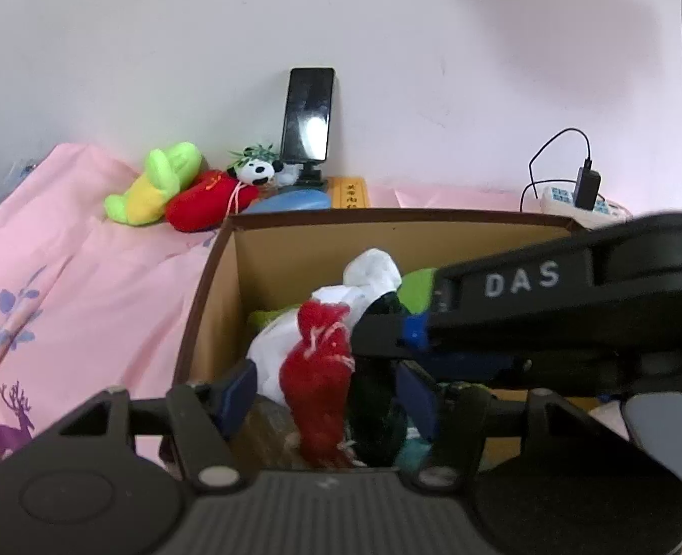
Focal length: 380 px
> Locate a red plush and estimate the distance from the camera (mm). Format: JSON
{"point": [203, 203], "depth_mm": 474}
> Locate a small panda plush with one point. Format: JSON
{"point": [256, 170]}
> Camera-to-pink printed bedspread at pixel (x=43, y=269) range? Measure in mm. Format: JSON
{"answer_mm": 369}
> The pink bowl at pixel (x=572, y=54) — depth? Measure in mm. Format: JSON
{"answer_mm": null}
> At which pixel can you see the brown cardboard box, and how far away, in mm? Format: JSON
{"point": [219, 294], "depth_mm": 225}
